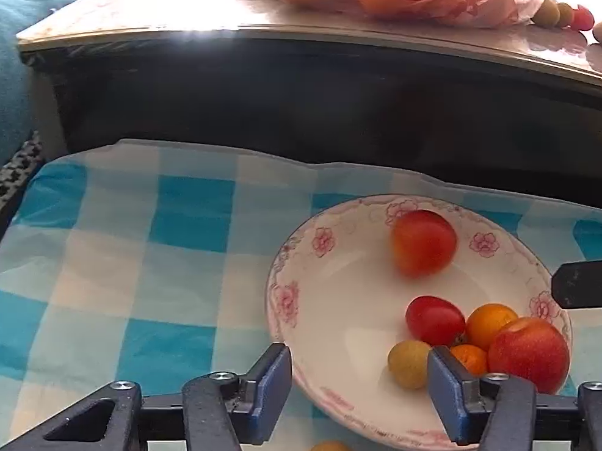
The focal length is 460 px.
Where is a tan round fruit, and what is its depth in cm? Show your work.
Pixel: (408, 364)
Edges: (404, 389), (411, 339)
Size in pixels = sqrt((411 - 404)^2 + (389 - 339)^2) = 50 px
True size ≈ 2.7 cm
Distance from the camera = focal length * true size / size in pixels = 460 * 2.7 / 50 = 24.8 cm
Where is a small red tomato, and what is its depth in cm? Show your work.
Pixel: (434, 321)
Edges: (406, 310), (463, 333)
Size in pixels = sqrt((463 - 406)^2 + (333 - 310)^2) = 61 px
True size ≈ 3.5 cm
Distance from the camera = focal length * true size / size in pixels = 460 * 3.5 / 61 = 26.4 cm
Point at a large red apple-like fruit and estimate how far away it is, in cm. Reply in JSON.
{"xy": [529, 354], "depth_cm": 20.9}
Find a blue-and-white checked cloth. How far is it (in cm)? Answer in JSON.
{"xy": [119, 266], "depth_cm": 26.9}
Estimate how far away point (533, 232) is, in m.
0.357
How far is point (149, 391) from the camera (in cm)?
22.2
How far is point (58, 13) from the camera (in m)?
0.245
